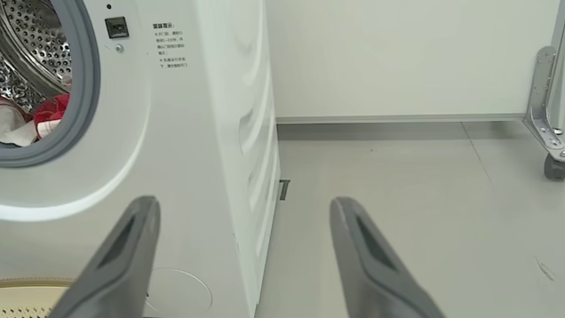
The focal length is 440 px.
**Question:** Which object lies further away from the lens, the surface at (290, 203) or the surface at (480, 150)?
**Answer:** The surface at (480, 150).

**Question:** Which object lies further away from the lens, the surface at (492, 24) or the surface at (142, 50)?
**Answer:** The surface at (492, 24).

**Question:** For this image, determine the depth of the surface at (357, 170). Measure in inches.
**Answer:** About 43.7 inches.

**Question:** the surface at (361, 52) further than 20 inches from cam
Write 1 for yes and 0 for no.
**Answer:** 1

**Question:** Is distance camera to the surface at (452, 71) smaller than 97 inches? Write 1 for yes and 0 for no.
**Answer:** 1

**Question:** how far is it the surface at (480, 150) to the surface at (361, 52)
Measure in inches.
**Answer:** About 15.3 inches.

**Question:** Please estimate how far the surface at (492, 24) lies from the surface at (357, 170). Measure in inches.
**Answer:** About 16.3 inches.

